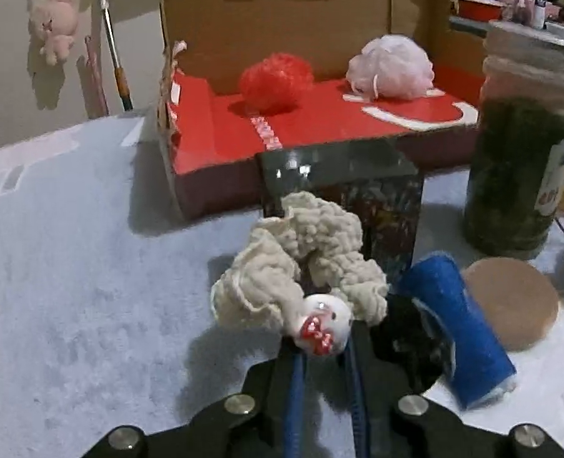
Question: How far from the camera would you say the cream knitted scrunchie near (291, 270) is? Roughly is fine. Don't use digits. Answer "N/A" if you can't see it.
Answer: twelve centimetres

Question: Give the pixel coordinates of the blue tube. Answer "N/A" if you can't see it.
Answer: (454, 327)

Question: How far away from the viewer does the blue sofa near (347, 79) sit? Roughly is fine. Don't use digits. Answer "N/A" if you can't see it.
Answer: N/A

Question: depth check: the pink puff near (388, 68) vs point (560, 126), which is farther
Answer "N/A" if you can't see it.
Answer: the pink puff near (388, 68)

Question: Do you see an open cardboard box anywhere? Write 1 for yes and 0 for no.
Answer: 1

